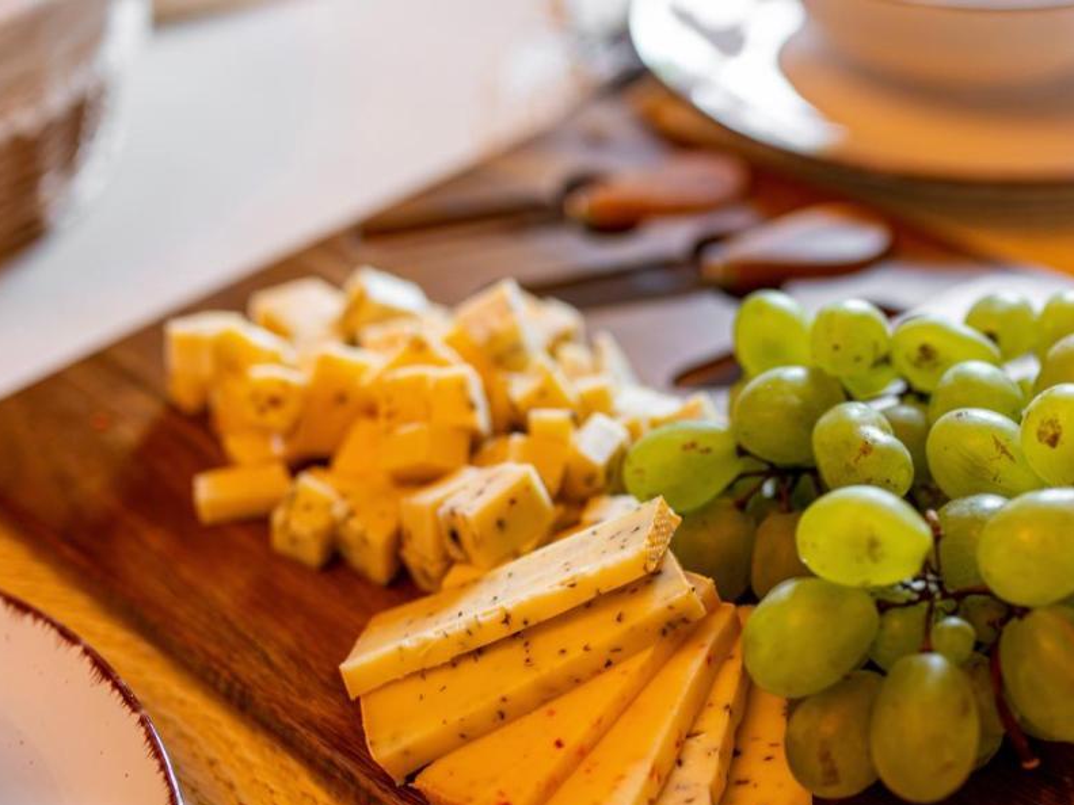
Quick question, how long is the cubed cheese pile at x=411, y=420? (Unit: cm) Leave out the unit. 13.6
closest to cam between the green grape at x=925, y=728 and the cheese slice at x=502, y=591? green grape
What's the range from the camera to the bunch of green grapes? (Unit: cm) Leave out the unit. 42.0
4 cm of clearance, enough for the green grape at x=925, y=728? Yes.
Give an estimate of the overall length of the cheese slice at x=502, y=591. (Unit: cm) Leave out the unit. 8.2
